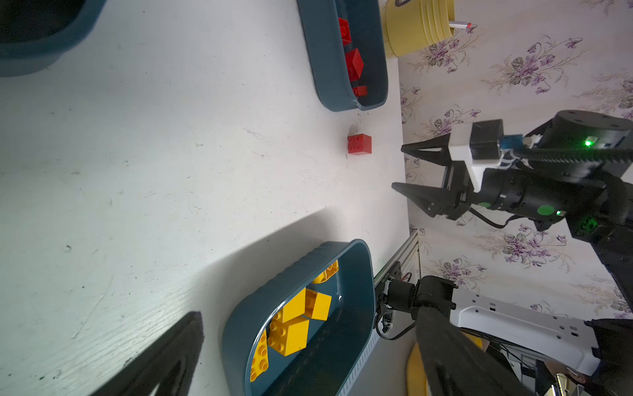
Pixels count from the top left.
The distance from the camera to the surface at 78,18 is 109 millimetres.
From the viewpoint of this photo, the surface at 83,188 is 156 millimetres away.
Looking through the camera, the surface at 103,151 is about 164 millimetres away.
